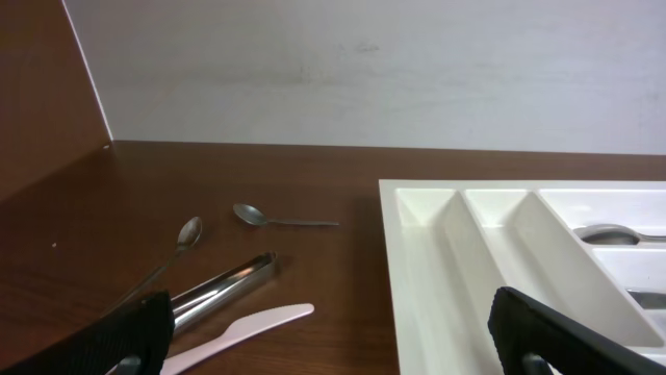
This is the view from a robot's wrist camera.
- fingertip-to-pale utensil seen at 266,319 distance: 22 centimetres
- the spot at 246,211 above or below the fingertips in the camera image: above
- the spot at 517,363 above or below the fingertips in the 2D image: below
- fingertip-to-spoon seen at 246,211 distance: 34 centimetres
